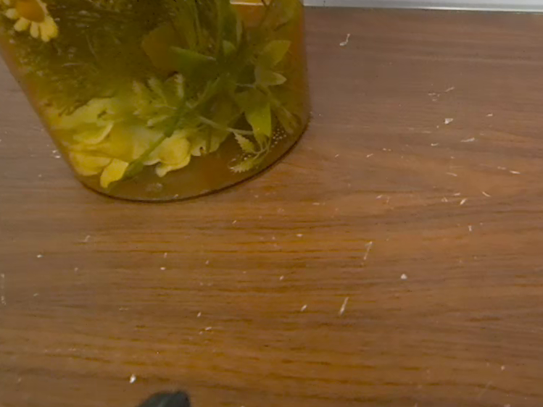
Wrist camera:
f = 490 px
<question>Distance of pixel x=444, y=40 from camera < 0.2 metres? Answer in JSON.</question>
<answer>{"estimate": false}</answer>
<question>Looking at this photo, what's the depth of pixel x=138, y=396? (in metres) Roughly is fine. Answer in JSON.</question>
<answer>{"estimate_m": 0.22}</answer>
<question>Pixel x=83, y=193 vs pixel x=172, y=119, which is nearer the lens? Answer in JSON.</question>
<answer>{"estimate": "pixel x=172, y=119"}</answer>
